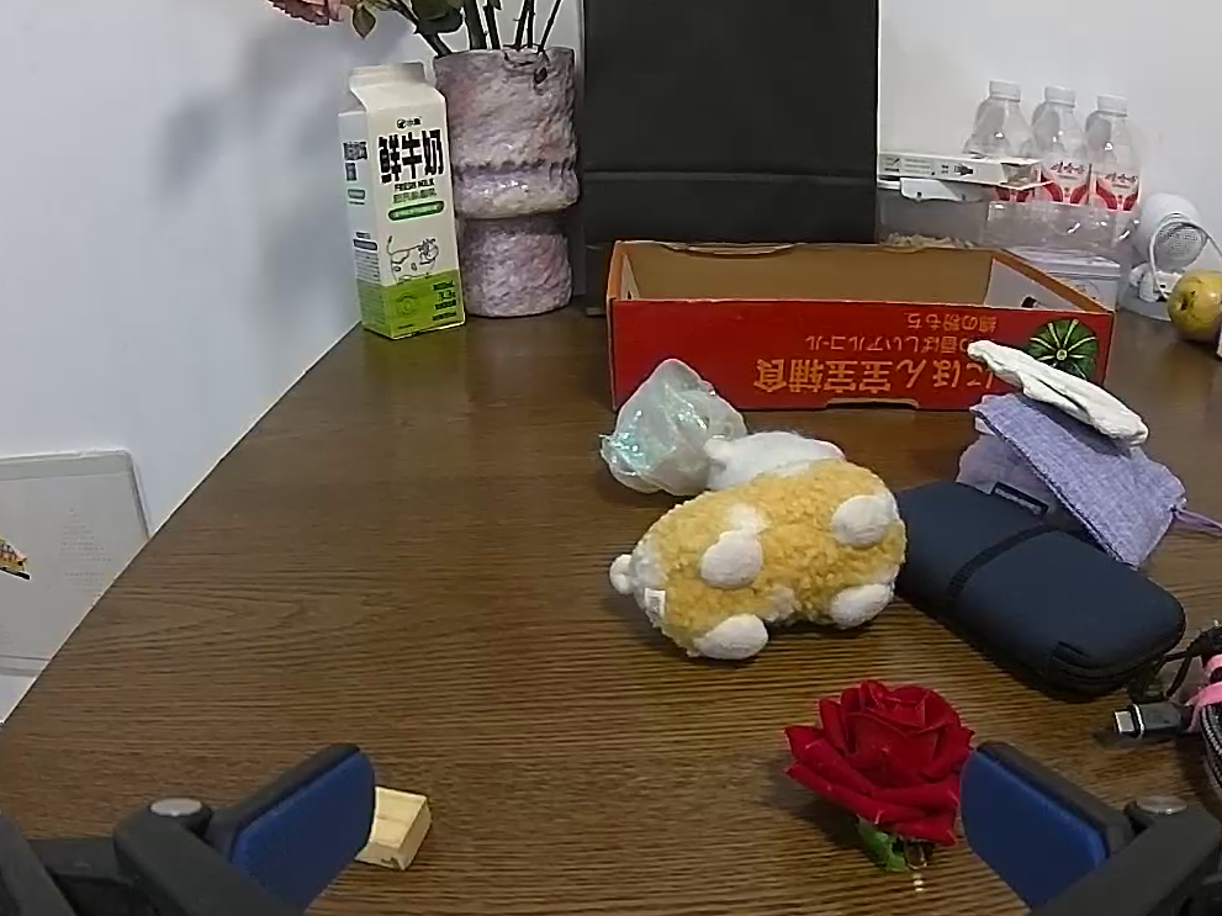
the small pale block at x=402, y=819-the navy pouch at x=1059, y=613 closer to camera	the small pale block
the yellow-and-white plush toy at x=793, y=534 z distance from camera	33 centimetres
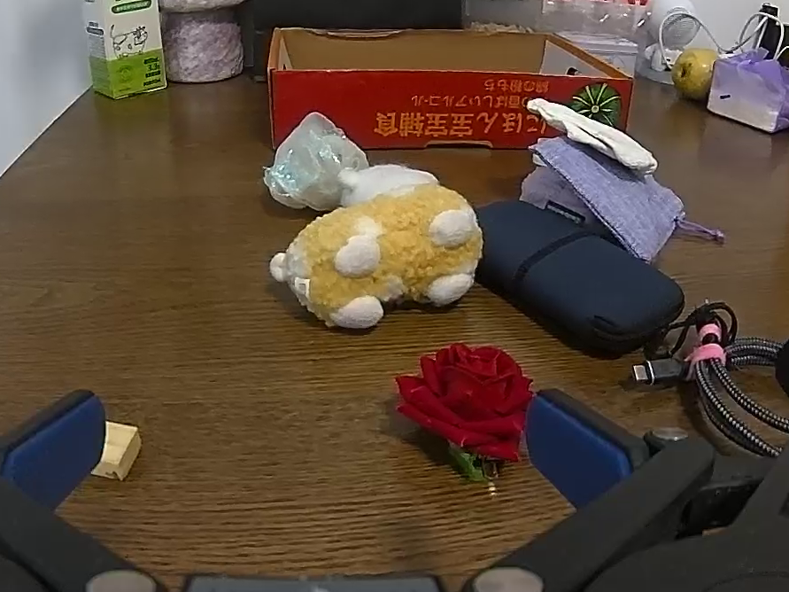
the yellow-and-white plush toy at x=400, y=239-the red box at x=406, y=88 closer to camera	the yellow-and-white plush toy
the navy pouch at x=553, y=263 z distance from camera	34 centimetres
